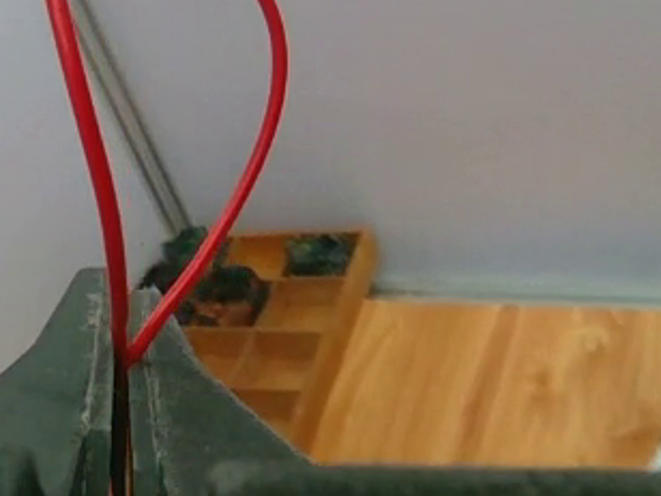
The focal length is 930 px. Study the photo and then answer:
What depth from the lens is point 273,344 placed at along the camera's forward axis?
103.9 cm

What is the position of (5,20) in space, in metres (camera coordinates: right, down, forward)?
(-0.353, -0.248, 0.954)

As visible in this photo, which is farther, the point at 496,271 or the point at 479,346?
the point at 496,271

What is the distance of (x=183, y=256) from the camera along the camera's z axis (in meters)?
1.169

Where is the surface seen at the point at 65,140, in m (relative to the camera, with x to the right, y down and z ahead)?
(-0.309, -0.125, 1.043)

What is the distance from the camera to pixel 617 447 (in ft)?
2.876

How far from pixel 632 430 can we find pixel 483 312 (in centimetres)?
20.8

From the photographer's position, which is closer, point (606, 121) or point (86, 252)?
point (606, 121)

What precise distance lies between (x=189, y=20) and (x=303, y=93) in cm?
15.2

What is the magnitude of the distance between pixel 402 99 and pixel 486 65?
0.320 ft

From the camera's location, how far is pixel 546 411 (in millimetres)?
925

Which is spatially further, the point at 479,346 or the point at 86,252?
the point at 86,252

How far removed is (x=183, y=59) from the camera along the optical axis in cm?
106.4

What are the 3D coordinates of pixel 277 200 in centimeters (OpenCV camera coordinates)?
(-7.0, -5.9, 116.7)

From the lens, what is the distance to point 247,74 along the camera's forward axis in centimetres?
105.3

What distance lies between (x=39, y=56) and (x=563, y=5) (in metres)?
0.546

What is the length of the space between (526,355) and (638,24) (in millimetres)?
330

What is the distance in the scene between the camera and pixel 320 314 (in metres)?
1.067

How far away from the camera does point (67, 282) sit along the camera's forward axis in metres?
1.054

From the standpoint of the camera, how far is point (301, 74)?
1.031 metres

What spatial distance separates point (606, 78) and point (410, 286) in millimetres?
343
